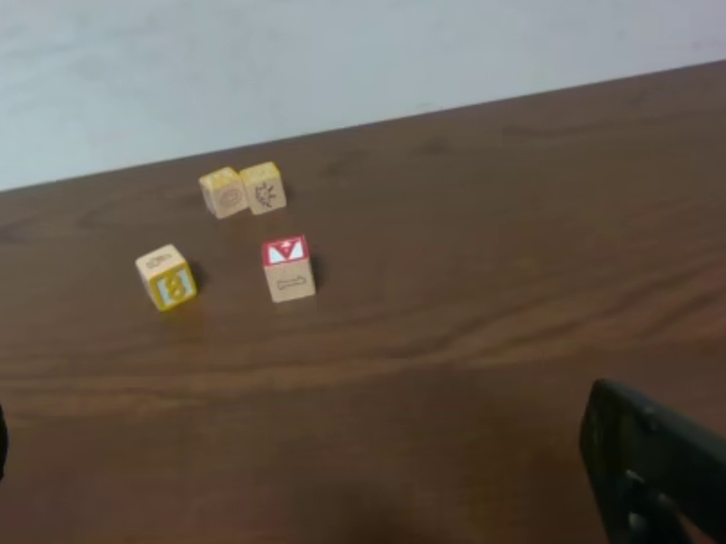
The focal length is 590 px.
What is the remaining forward travel for the fingers to reach the red-faced cube @ 283,251? -> 10.4 inches
How far is it, along the gripper's heading, from the fingertips to the blue-and-yellow printed cube @ 164,269? -> 10.7 inches
With respect to the gripper, is the blue-and-yellow printed cube @ 164,269 located on the left or on the right? -> left
